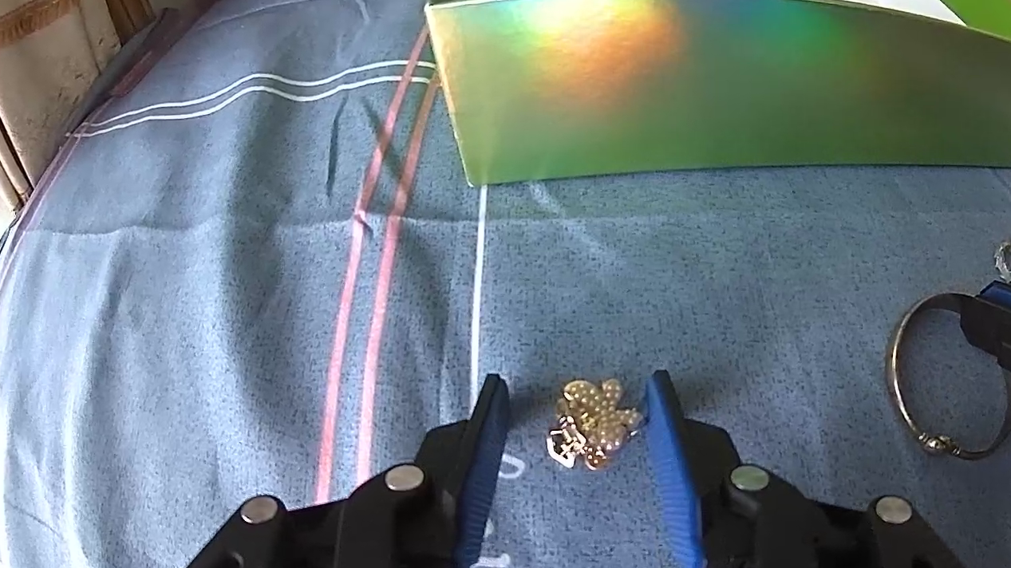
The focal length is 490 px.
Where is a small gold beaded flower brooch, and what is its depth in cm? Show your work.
Pixel: (593, 424)
Opposite edges: (582, 465), (610, 378)
Size in pixels = √((610 - 582)² + (465 - 378)²) = 91 px
Actual size ≈ 2.4 cm
Distance from the camera = focal length × actual size / size in pixels = 490 × 2.4 / 91 = 12.9 cm
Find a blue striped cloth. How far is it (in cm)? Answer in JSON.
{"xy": [175, 266], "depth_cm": 15.9}
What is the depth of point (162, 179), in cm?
19.2
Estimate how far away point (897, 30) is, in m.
0.119
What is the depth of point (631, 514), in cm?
11.2
